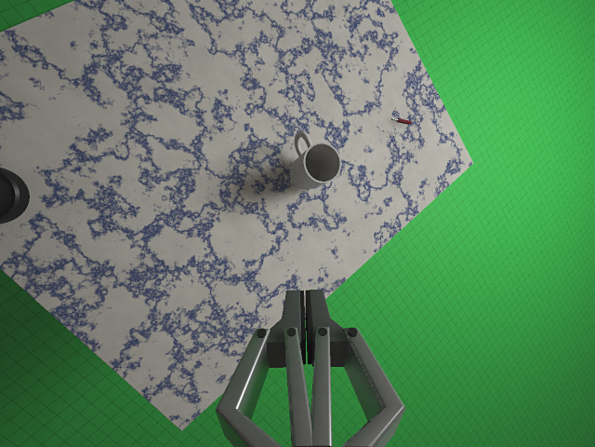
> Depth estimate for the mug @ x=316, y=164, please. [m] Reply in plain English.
Approximately 0.48 m.
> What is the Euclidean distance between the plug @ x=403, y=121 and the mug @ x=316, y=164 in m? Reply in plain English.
Somewhere around 0.25 m.
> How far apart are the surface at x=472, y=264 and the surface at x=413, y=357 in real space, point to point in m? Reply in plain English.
roughly 0.74 m
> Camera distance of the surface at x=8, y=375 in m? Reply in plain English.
I'd say 0.86 m.
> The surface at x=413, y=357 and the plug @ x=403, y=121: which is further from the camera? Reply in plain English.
I think the surface at x=413, y=357.
